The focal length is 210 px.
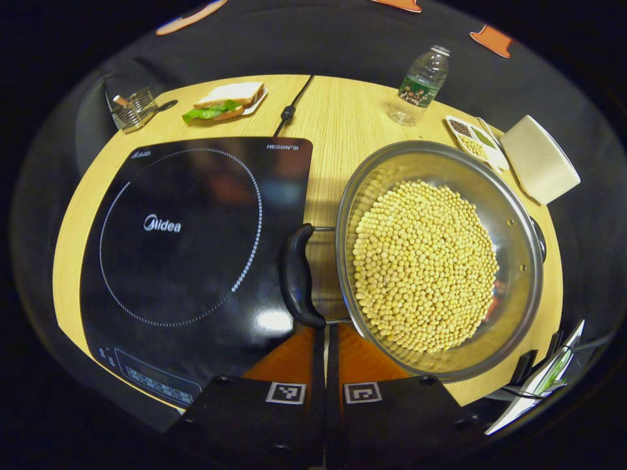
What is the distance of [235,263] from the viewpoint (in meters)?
0.153

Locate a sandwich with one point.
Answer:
[229,101]

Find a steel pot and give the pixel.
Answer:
(516, 215)

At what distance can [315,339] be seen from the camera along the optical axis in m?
0.109

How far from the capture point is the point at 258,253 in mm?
158

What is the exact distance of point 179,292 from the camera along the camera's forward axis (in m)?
0.138

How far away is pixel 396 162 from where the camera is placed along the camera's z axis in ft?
0.624

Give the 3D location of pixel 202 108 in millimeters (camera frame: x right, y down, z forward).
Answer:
(-189, -239, 245)

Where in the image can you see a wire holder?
(131, 108)

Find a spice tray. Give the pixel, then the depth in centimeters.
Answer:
(474, 137), 31.2 centimeters

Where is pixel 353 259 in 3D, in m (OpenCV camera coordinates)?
(0.035, 0.025, 0.181)

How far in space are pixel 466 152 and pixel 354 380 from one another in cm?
43.5

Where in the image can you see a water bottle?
(422,85)

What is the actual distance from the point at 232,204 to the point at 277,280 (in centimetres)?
8.5

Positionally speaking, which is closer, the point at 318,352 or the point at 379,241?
the point at 318,352

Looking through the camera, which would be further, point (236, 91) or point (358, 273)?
point (236, 91)

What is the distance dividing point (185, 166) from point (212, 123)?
6.36 inches

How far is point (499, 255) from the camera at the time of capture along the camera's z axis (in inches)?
7.72

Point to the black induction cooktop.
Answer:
[187,248]

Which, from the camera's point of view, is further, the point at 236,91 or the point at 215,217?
the point at 236,91

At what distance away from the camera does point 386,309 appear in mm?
167

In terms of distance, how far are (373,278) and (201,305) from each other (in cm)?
15.0

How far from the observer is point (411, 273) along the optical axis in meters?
0.185
